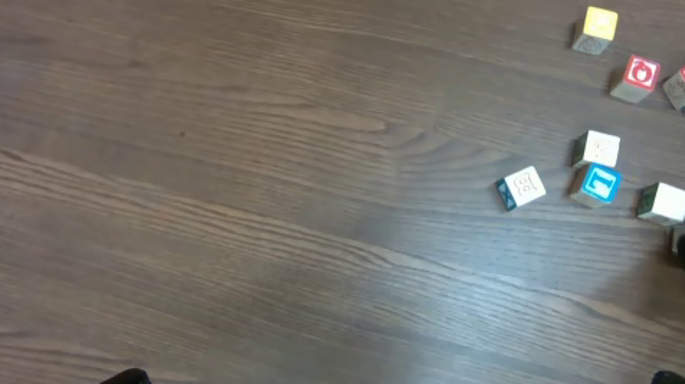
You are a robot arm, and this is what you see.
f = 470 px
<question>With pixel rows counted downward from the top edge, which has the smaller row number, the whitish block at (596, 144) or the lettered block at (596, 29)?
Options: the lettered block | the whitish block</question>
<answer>the lettered block</answer>
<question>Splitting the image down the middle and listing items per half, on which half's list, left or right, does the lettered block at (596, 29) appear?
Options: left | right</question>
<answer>right</answer>
